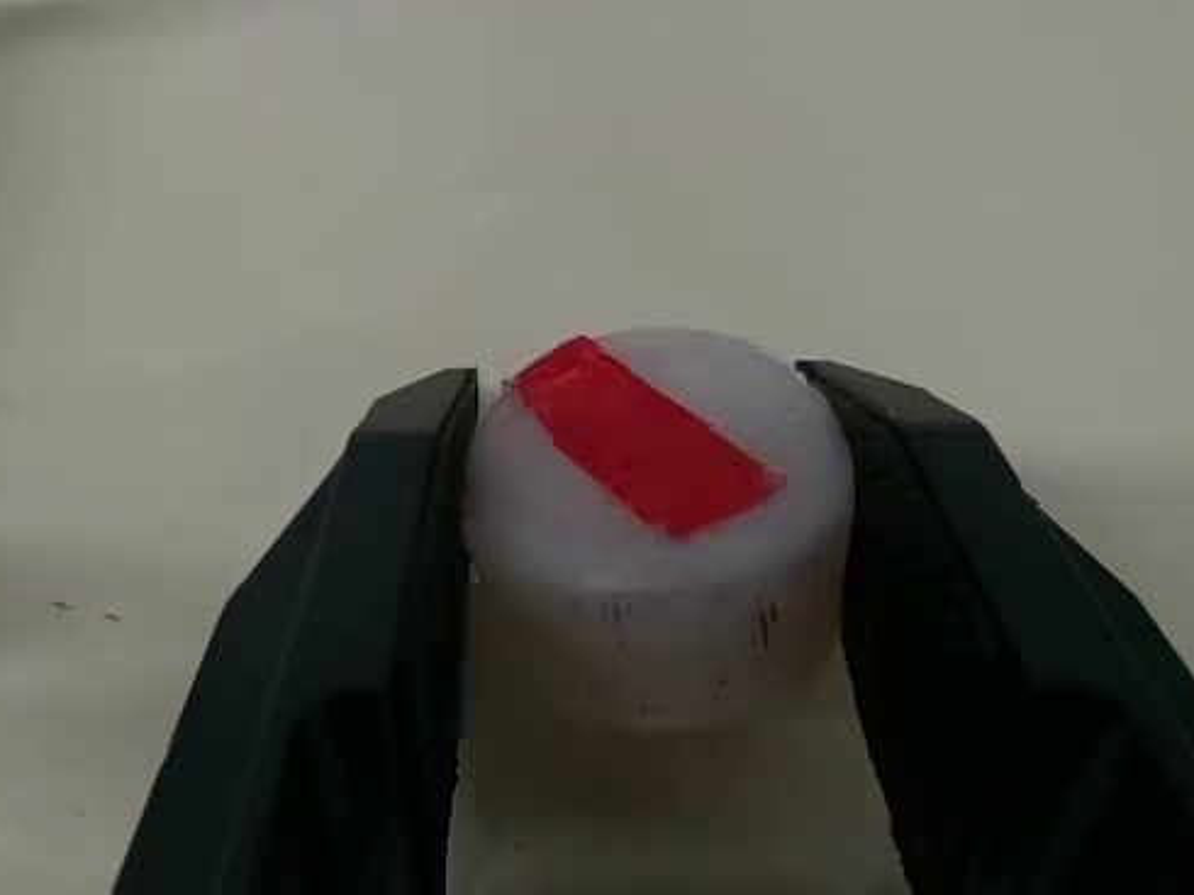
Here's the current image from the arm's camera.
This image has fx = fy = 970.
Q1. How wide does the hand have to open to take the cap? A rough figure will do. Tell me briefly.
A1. Roughly 31 millimetres.

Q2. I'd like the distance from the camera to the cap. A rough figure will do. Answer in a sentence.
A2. The depth is 76 millimetres.

